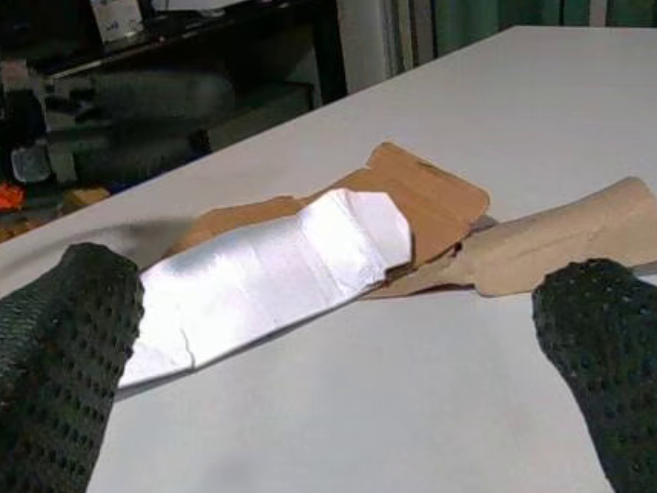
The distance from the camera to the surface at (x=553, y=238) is 28.5cm.
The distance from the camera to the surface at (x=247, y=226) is 30.0cm.
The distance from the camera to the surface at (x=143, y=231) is 40.2cm.
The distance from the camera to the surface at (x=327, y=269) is 29.3cm.
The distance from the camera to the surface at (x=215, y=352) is 26.7cm.
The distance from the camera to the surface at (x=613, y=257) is 28.0cm.
